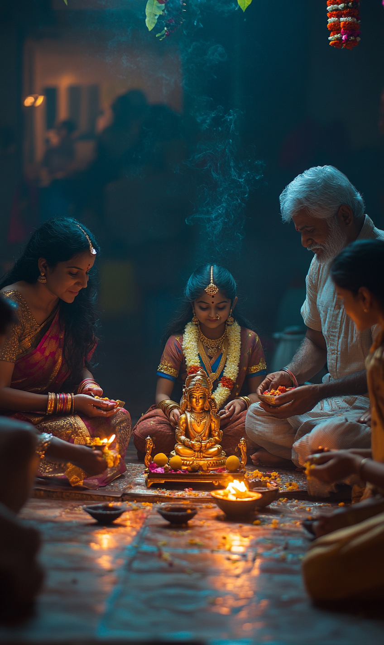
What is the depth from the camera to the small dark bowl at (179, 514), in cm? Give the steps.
Edges: (157, 510), (196, 512)
Real size across the view ≈ 23.0 cm
Apparent size = √((196 - 157)² + (512 - 510)²) = 39 px
Focal length ≈ 580 px
Depth = focal length · real size / apparent size = 580 · 23.0 / 39 = 342.1 cm
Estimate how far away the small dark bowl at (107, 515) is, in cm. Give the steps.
Edges: (83, 509), (126, 509)
Real size across the view ≈ 25.0 cm
Apparent size = 126 - 83 = 43 px
Depth = focal length · real size / apparent size = 580 · 25.0 / 43 = 337.2 cm
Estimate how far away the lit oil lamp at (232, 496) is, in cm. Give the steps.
Edges: (224, 512), (260, 493)
Real size across the view ≈ 25.2 cm
Apparent size = √((260 - 224)² + (512 - 493)²) = 41 px
Depth = focal length · real size / apparent size = 580 · 25.2 / 41 = 356.5 cm
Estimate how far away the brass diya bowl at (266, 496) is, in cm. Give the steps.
Edges: (249, 490), (278, 490)
Real size across the view ≈ 18.9 cm
Apparent size = 278 - 249 = 29 px
Depth = focal length · real size / apparent size = 580 · 18.9 / 29 = 378.0 cm
